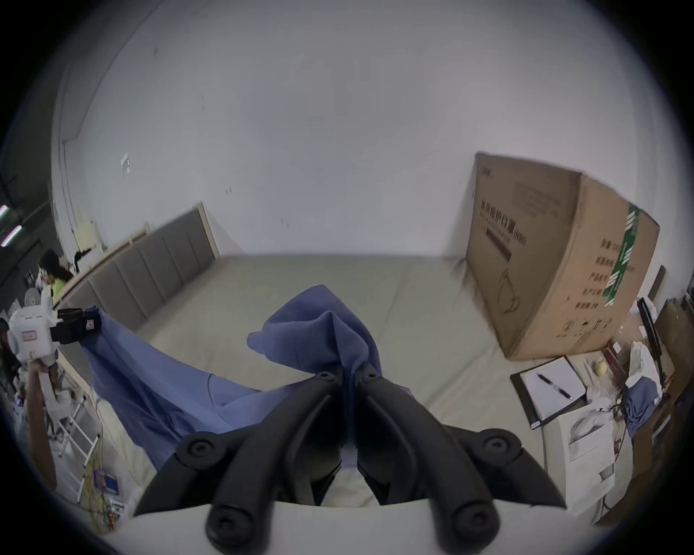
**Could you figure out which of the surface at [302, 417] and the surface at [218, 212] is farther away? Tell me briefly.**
The surface at [218, 212], I'd say.

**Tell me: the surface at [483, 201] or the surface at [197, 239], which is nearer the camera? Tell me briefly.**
The surface at [483, 201], I think.

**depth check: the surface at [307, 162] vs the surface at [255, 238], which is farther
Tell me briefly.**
That would be the surface at [255, 238].

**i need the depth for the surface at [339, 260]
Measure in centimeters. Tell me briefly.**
Maybe 99.1 cm.

